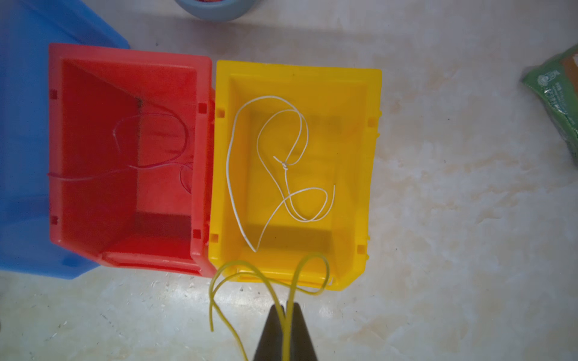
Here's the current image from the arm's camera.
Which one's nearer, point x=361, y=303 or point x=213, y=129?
point x=213, y=129
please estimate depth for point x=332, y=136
8.7 inches
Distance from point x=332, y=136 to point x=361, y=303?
7.3 inches
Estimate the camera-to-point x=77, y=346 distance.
10.1 inches
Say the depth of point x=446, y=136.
8.8 inches
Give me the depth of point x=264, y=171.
8.9 inches
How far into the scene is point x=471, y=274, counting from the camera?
9.3 inches
